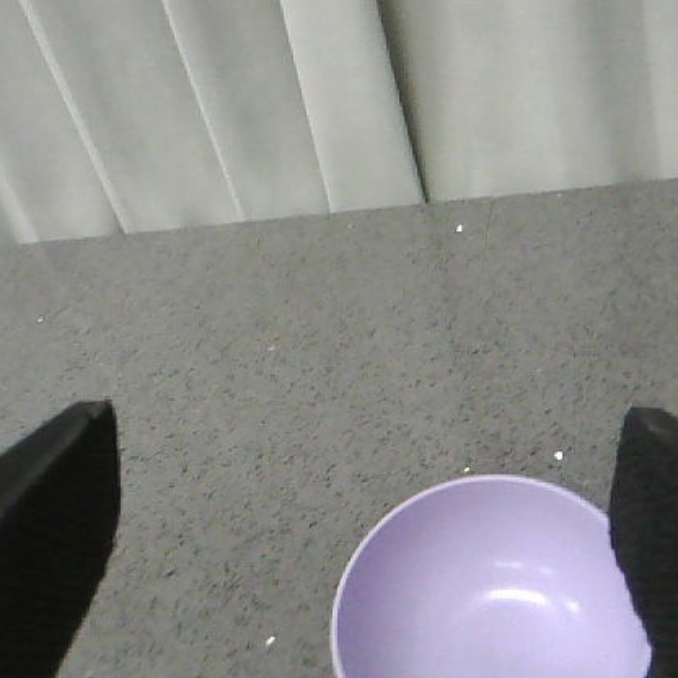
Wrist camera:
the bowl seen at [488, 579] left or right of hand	right
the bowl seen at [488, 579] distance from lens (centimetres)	38
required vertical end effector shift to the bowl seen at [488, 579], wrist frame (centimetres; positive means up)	-21
